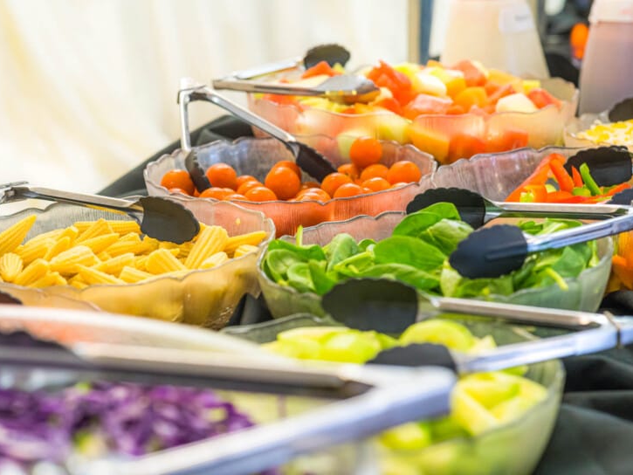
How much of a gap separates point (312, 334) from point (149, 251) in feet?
0.91

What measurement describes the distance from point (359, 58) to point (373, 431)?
2260mm

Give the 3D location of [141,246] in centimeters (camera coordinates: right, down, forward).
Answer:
(-16, 1, 77)

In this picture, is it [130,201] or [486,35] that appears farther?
[486,35]

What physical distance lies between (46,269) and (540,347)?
1.38 ft

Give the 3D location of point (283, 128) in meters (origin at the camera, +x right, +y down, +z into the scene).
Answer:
(-0.05, -0.17, 1.28)

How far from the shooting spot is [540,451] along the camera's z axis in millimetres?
498

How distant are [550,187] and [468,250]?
360 mm

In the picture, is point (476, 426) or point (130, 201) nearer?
point (476, 426)

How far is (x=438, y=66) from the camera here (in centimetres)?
143

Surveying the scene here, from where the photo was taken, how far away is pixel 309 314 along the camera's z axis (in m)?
0.58

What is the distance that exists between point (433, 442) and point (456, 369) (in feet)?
0.13

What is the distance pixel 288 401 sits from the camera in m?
0.40

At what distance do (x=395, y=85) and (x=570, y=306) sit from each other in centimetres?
74

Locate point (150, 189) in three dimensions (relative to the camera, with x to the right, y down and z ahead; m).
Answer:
(-0.20, -0.06, 0.99)

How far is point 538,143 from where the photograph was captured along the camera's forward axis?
3.93 feet

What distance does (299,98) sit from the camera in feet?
4.38

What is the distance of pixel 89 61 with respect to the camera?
1.56 meters

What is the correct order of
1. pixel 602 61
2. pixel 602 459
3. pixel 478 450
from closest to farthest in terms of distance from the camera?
1. pixel 478 450
2. pixel 602 459
3. pixel 602 61

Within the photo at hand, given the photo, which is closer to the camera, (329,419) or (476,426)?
(329,419)

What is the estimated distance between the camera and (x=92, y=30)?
1.56m

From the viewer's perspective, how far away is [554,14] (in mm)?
3014

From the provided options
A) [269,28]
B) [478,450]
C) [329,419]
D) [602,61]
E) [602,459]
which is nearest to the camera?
[329,419]
